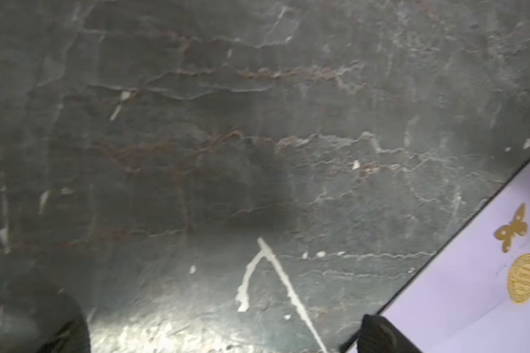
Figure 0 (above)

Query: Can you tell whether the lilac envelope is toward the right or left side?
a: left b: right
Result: b: right
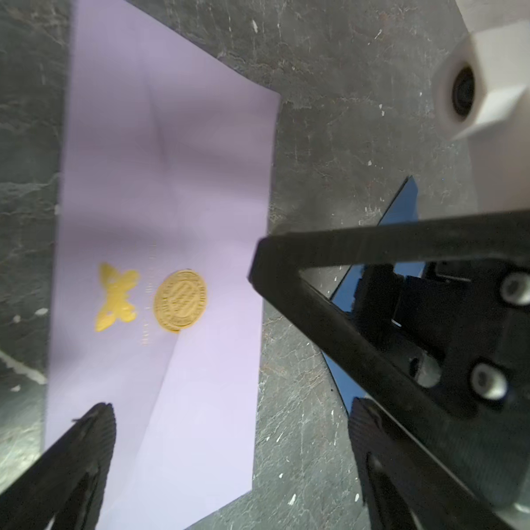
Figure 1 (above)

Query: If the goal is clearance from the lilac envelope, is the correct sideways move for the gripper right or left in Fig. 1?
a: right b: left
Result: a: right
